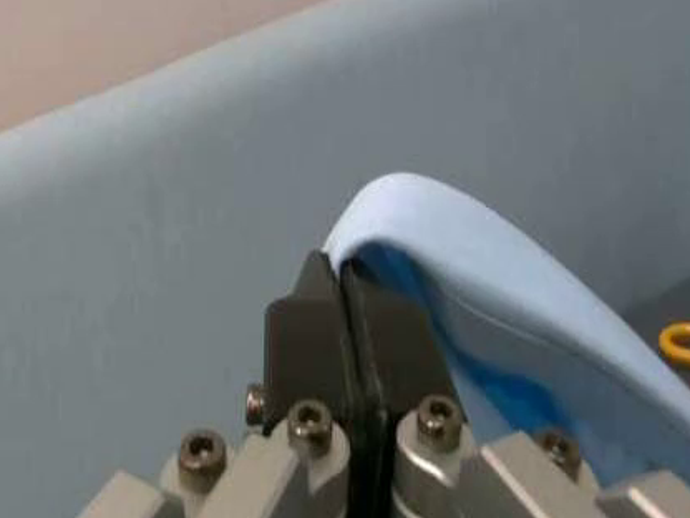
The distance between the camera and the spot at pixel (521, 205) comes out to 644 mm.
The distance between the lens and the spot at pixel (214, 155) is 508 mm.
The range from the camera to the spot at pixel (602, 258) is 709 mm.
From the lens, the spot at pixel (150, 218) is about 493 mm away.
